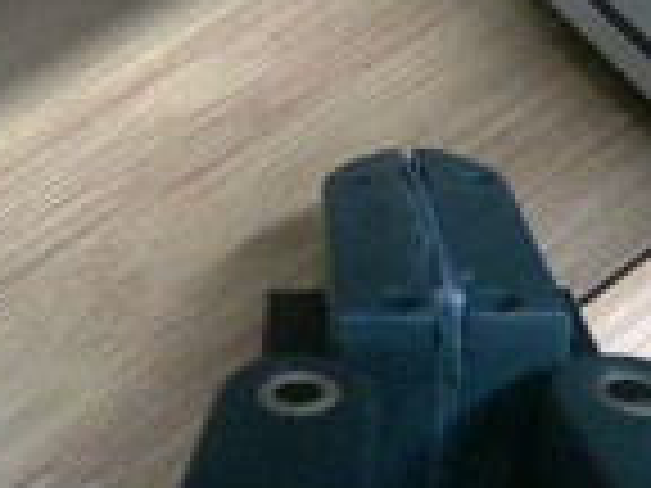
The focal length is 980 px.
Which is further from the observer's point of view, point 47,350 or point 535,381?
point 47,350

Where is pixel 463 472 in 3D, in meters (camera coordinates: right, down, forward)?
(0.011, 0.019, 0.081)

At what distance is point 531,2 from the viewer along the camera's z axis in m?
0.132

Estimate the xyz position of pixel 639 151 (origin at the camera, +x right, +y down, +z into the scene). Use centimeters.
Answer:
(3.9, -1.1, 12.1)

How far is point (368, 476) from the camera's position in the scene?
6.4cm

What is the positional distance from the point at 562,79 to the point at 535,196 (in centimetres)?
1.7

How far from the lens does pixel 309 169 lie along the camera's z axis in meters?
0.124

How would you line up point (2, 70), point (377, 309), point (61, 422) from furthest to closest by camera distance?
point (2, 70) > point (61, 422) > point (377, 309)

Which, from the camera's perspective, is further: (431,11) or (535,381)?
(431,11)

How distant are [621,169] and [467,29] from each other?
1.11 inches

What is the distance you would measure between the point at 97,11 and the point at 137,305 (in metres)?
0.046

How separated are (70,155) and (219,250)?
0.99 inches

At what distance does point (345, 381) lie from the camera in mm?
72

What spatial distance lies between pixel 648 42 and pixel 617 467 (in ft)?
0.231

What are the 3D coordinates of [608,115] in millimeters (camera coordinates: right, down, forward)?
(36, -16, 123)

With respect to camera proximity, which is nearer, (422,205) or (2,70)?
(422,205)

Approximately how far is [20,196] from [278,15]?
0.139ft

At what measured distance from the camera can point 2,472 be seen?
4.41 inches

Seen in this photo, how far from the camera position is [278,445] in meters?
0.066

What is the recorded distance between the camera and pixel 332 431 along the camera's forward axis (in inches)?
2.66

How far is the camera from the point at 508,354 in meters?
0.078

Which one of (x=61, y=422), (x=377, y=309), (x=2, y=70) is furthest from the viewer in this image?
(x=2, y=70)

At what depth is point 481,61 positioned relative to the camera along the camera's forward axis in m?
0.129
